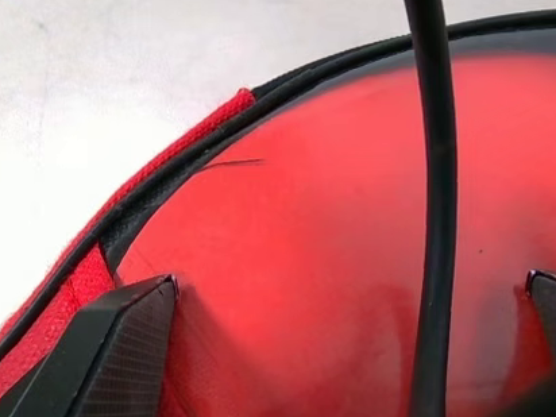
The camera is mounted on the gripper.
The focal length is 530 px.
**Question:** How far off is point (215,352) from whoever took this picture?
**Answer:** It's 99 mm away.

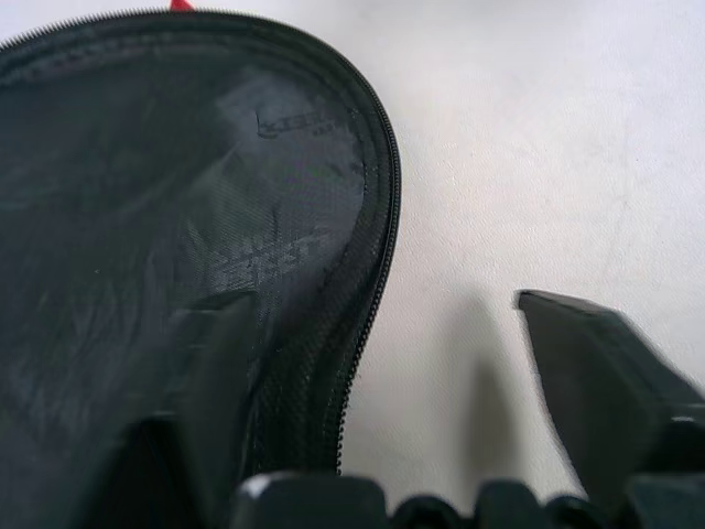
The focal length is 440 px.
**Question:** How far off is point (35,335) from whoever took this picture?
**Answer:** It's 119 mm away.

